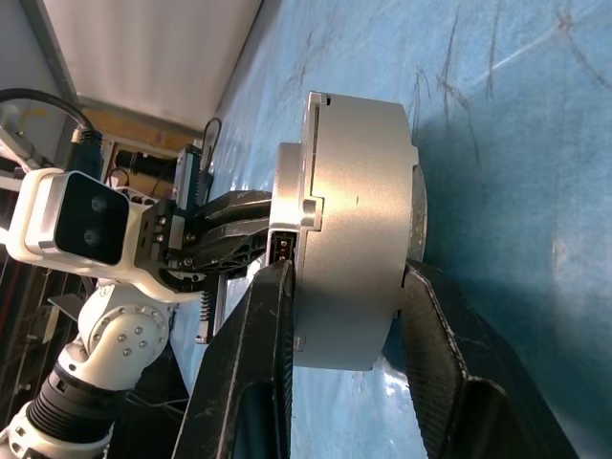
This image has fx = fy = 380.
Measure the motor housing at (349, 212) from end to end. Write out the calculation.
Real span ≈ 7.9 cm
Endpoints: (330, 369), (364, 99)
Apparent span = √((364 - 330)² + (369 - 99)²) = 272 px
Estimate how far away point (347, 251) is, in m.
0.091
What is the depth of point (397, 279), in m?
0.091
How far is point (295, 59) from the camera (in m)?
0.373
